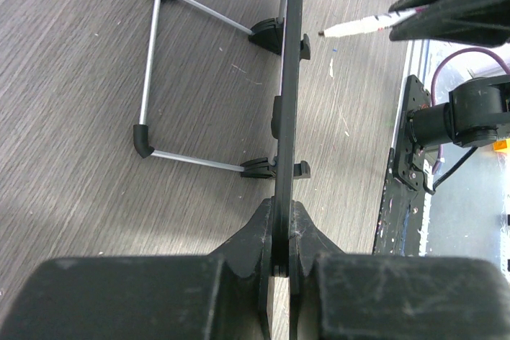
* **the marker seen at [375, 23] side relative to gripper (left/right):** right
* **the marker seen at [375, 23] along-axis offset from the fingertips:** 6 in
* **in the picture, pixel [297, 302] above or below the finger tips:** below
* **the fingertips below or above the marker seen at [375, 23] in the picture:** below
